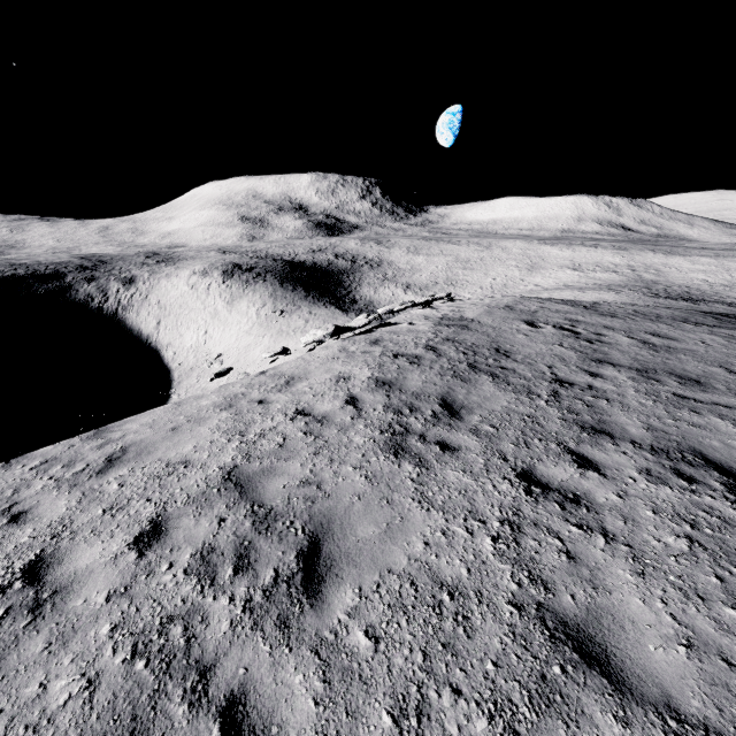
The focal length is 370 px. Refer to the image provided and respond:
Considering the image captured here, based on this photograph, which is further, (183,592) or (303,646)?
(183,592)

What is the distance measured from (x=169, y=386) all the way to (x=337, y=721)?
62.1m

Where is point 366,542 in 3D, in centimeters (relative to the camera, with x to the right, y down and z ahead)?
(-2, 192, 406)

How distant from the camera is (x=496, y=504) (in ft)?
15.1

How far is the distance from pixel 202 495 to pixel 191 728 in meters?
2.59

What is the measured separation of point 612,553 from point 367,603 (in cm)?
264

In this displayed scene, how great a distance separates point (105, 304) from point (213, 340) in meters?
24.4

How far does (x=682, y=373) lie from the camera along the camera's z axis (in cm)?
873

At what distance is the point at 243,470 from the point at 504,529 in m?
3.55

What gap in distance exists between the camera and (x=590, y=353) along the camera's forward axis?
10.2 meters

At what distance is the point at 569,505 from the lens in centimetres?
458

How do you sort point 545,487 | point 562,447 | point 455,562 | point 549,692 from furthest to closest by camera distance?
1. point 562,447
2. point 545,487
3. point 455,562
4. point 549,692

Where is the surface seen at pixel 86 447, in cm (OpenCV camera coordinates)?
(-492, 140, 644)

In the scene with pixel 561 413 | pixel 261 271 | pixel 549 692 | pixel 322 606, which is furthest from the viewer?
pixel 261 271

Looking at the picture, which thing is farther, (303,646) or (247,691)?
(303,646)

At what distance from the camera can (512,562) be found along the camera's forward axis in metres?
3.80

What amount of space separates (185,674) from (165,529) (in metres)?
1.75

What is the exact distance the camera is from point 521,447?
5793 mm

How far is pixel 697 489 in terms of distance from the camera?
15.9 ft

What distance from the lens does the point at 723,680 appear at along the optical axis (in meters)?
2.80

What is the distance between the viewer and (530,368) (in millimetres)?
9117

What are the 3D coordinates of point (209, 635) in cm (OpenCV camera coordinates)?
(-135, 228, 314)

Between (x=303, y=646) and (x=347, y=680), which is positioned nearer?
(x=347, y=680)
